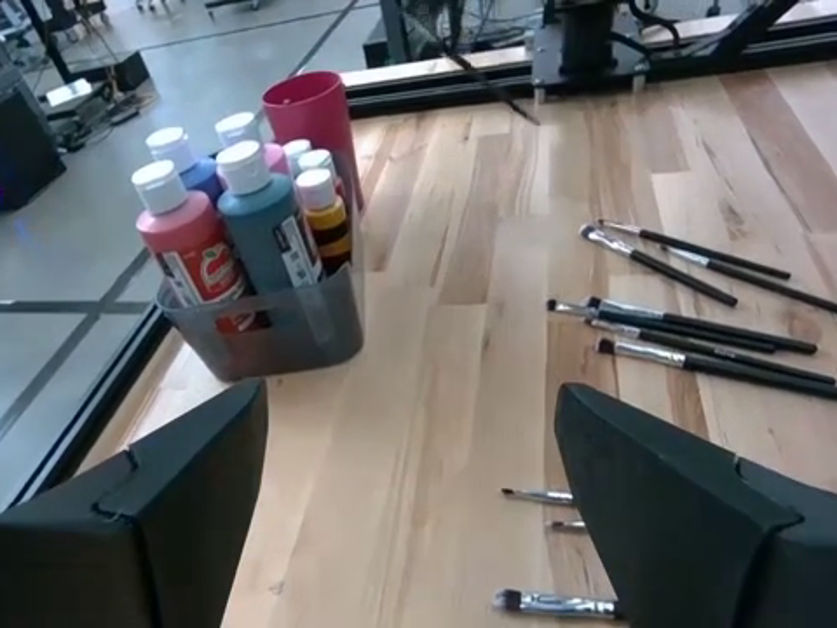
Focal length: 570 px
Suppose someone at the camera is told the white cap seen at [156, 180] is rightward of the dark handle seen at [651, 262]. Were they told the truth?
no
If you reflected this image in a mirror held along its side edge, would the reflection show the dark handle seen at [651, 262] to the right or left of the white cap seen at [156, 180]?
left
